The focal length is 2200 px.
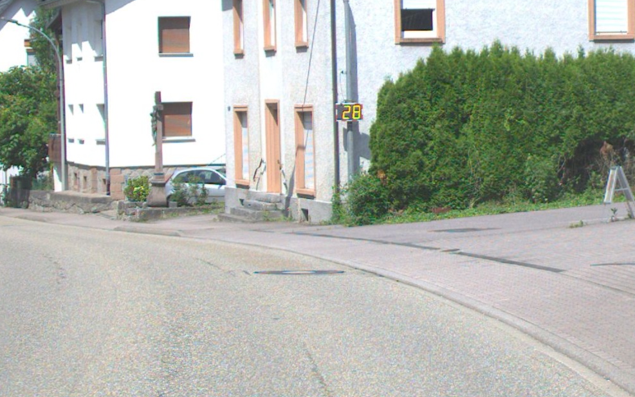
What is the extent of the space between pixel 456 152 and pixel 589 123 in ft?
10.3

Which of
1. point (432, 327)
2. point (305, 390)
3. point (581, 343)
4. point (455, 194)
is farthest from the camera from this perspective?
point (455, 194)

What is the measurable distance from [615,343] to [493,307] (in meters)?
4.93

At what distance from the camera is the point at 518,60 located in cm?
4861

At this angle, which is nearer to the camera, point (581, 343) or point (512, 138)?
point (581, 343)

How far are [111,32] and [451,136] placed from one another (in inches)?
1305

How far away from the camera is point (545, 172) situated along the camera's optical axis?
4874cm

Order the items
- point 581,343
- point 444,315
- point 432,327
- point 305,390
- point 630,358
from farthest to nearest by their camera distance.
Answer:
1. point 444,315
2. point 432,327
3. point 581,343
4. point 630,358
5. point 305,390

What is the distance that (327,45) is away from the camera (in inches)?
2135

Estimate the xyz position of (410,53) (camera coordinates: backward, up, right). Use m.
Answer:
(-53.07, 3.47, 2.25)

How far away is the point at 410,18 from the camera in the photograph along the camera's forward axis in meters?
53.0

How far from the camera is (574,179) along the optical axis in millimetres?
49052

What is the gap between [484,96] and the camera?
48.8 m

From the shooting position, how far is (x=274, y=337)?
742 inches

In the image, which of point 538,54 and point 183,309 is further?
point 538,54

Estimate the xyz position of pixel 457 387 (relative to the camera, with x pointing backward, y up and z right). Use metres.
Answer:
(-14.87, -1.26, 0.94)

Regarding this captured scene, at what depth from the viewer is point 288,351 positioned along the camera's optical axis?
17.5 metres

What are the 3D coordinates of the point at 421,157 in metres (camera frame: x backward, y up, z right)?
(-48.17, 0.89, 2.27)

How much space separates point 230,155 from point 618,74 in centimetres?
2991

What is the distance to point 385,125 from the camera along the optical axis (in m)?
53.0

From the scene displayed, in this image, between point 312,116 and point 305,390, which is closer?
point 305,390

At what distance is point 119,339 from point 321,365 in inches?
116

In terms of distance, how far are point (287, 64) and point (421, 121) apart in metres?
11.2
